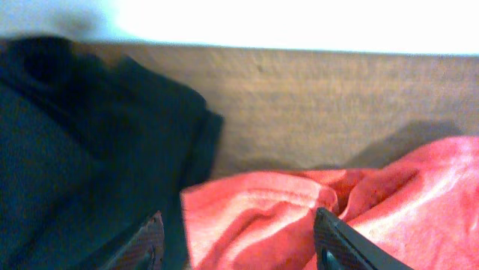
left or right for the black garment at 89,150 Left, no doubt.
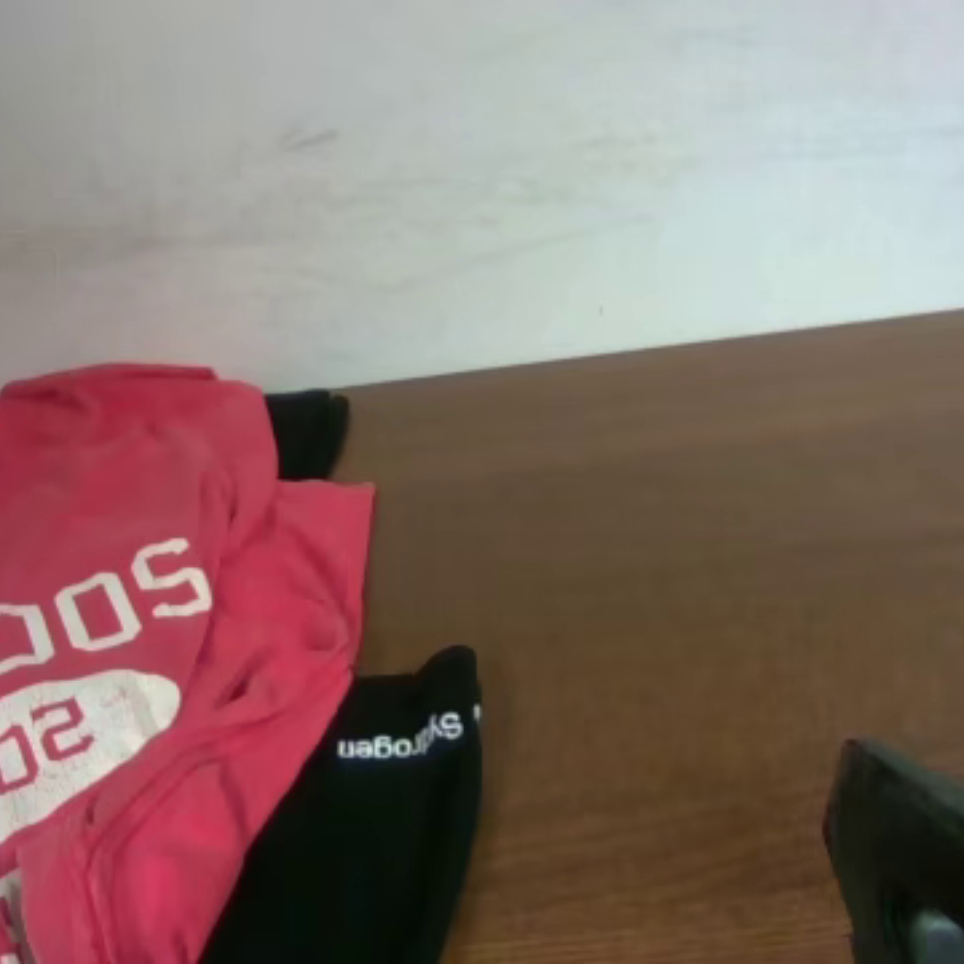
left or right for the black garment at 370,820 Left, no doubt.
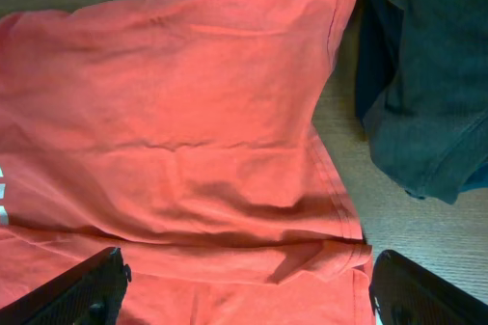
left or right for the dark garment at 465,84 Right, no doubt.
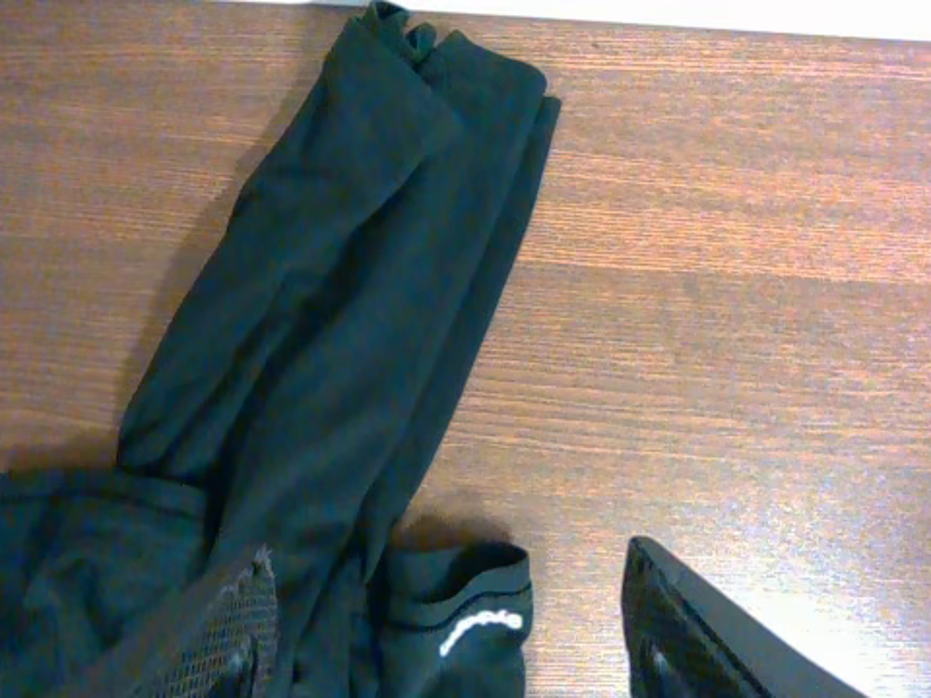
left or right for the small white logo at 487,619 Right, no doubt.
